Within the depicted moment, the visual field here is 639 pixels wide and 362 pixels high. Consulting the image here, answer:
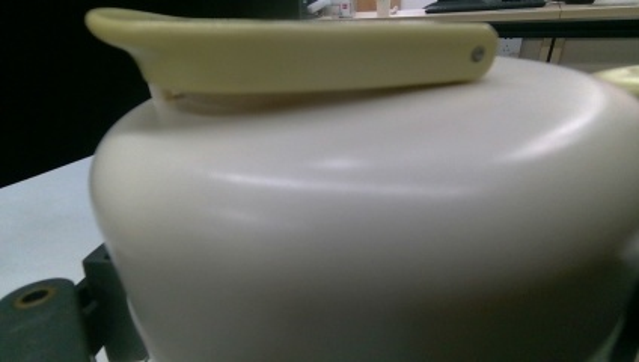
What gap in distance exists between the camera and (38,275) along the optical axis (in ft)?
0.791

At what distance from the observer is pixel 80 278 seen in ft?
0.770

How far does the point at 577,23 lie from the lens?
1.004 metres

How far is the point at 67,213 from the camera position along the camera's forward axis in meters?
0.316

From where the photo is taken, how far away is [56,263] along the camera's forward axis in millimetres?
252

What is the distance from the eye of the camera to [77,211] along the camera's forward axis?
0.316 meters

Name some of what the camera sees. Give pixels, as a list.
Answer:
- lid (320,56)

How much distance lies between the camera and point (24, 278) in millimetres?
240

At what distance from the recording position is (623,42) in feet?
3.262

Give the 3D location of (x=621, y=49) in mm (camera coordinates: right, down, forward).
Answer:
(929, -404, 1002)
